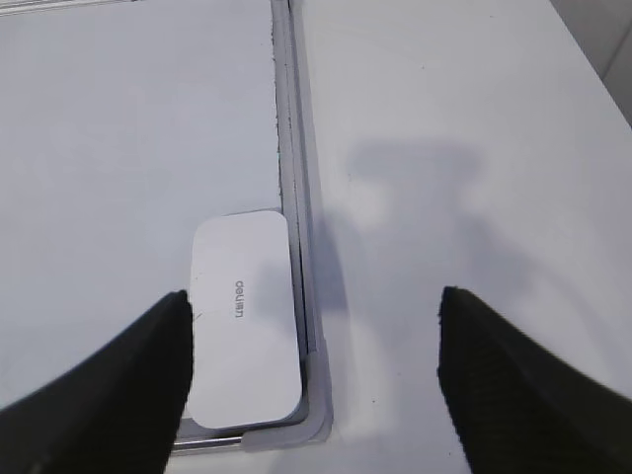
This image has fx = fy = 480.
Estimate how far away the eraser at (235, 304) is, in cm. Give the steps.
Actual size ~ 14.0 cm
Edges: (228, 215), (246, 426)
Size in the image = sqrt((246 - 228)**2 + (426 - 215)**2) = 212 px
Distance from the camera = focal length * actual size / size in the image = 480 * 14.0 / 212 = 31.7 cm
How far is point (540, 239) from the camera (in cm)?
32.4
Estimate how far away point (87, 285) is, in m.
0.316
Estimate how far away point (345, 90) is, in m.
0.409
